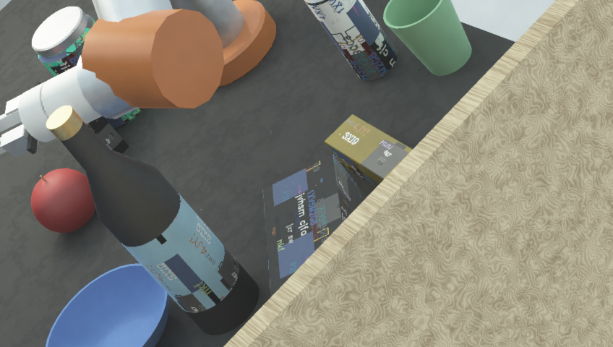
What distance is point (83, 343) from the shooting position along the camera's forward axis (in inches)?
67.70

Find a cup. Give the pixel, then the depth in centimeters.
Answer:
(430, 32), 167.1 centimeters

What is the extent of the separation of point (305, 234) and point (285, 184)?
0.088m

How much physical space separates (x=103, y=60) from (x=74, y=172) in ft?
1.134

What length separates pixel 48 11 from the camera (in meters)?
2.350

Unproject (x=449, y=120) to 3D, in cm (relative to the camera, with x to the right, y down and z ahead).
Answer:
(10.5, -3.9, 115.0)

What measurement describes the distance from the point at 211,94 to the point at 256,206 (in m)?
0.208

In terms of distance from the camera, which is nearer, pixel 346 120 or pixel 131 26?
pixel 131 26

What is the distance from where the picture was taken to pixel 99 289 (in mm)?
1738

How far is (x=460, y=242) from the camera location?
3.857 feet

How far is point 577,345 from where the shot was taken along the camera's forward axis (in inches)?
50.36

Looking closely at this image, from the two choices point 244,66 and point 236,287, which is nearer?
point 236,287

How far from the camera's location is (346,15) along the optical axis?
1.721 m

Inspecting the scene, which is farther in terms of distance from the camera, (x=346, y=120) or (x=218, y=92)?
(x=218, y=92)

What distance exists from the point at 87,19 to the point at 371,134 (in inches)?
18.91

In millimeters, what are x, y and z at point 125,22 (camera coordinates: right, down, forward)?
(-182, -151, 1564)

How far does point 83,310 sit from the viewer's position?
1736 mm

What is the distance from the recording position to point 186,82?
5.080 ft
